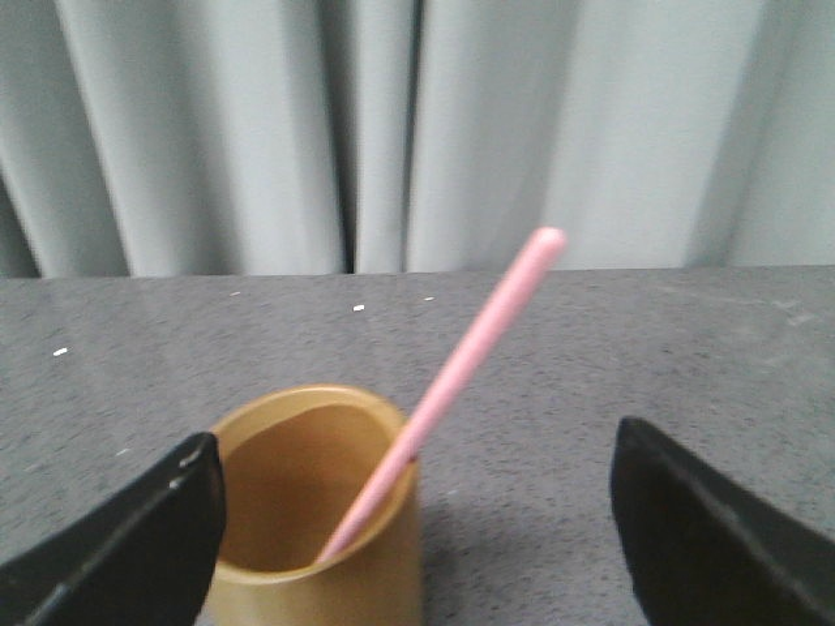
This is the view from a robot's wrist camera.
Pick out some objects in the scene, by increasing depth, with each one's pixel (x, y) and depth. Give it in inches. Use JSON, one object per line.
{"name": "pink stick", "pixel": [534, 261], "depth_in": 7.1}
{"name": "gold cup", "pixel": [294, 461], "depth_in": 10.2}
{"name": "gray curtain", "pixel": [138, 137], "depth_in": 19.8}

